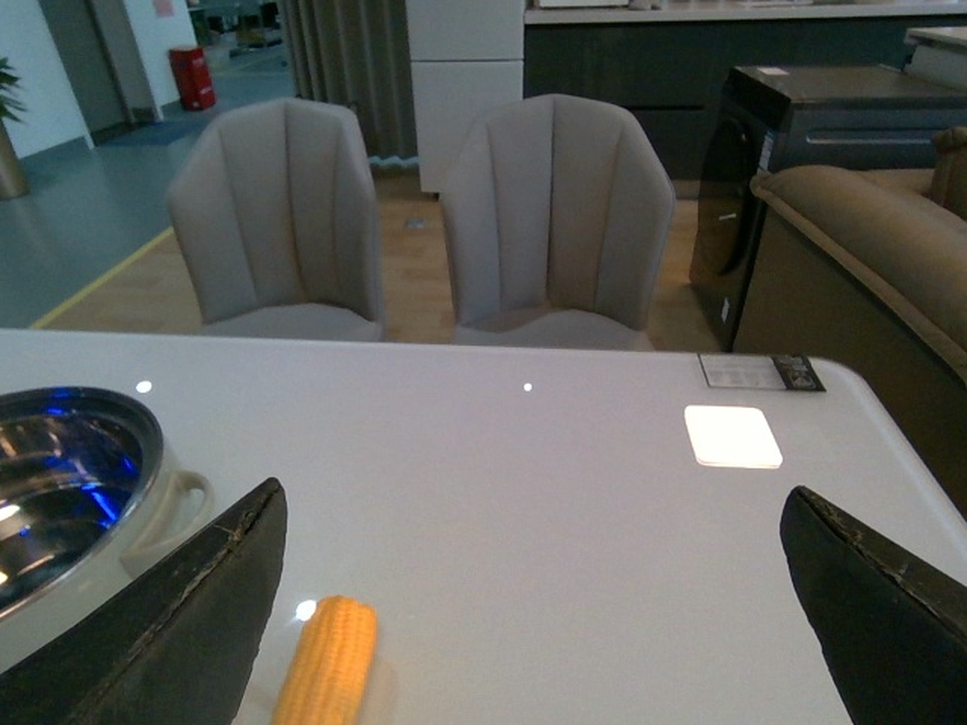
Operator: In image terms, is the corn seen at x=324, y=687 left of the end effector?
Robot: yes
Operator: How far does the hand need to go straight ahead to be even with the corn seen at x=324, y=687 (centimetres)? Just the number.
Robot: 13.9
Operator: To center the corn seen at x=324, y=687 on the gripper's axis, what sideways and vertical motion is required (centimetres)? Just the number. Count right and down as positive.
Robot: [-10.5, 27.7]
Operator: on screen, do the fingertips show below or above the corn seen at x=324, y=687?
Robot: above
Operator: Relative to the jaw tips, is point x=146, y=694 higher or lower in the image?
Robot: lower
